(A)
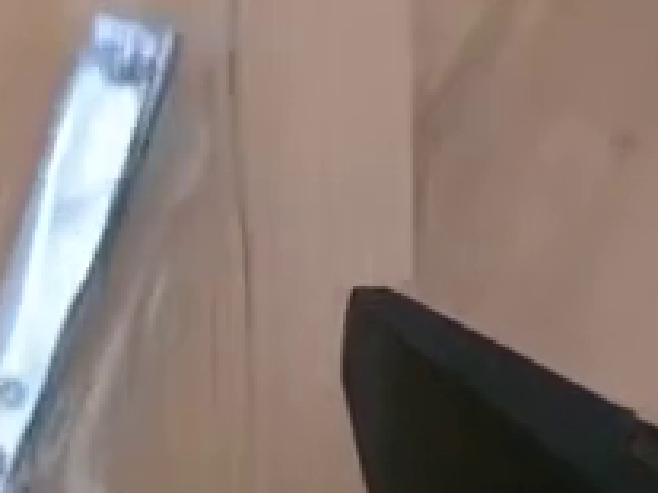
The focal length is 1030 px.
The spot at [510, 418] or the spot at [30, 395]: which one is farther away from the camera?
spot at [30, 395]

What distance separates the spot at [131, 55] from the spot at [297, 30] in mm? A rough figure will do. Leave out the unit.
30

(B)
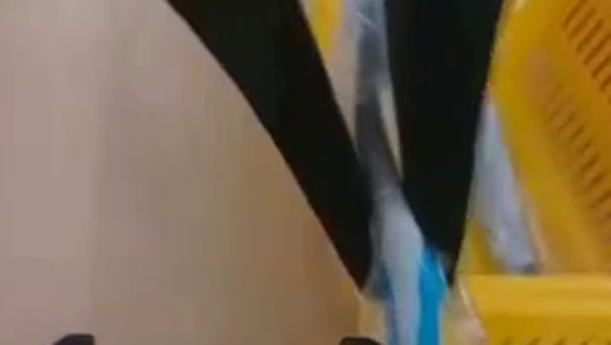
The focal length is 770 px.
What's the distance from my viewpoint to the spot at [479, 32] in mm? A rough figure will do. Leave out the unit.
119

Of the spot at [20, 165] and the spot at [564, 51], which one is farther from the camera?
spot at [564, 51]

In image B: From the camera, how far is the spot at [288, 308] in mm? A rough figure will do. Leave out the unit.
246

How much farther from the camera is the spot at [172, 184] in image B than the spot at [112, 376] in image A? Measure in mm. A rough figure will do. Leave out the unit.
98

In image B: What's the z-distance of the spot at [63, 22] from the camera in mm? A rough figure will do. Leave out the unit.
304

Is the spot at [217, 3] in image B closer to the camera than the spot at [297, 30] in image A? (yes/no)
Yes

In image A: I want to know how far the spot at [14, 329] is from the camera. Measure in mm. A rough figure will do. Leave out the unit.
159

